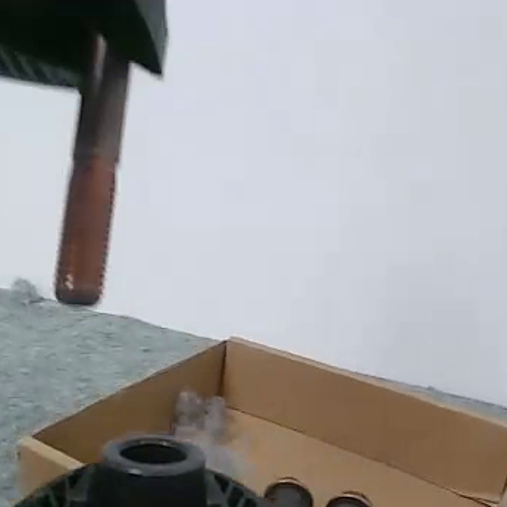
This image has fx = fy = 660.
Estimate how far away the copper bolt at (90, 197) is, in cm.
12.6
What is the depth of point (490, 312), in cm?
40.0
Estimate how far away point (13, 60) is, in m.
0.132
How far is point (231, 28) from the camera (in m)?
0.420
